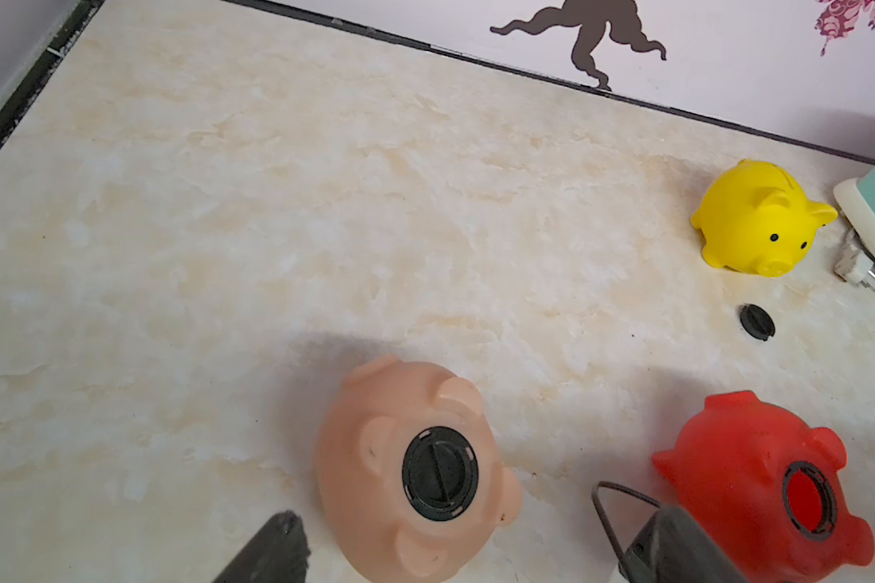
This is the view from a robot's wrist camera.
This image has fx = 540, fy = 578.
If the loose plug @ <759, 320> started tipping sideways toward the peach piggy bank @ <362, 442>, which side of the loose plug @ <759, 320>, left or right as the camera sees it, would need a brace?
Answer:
Left.
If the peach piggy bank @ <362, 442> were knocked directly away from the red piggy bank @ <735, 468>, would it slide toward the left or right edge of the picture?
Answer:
Left.
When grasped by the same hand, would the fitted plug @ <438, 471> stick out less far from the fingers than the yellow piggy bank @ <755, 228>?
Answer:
Yes.
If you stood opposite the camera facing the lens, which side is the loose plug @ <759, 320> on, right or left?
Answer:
Left.
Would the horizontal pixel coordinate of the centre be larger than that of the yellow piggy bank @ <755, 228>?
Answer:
No.
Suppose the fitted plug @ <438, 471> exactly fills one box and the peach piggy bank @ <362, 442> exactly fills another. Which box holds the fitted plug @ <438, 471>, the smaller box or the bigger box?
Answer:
The smaller box.
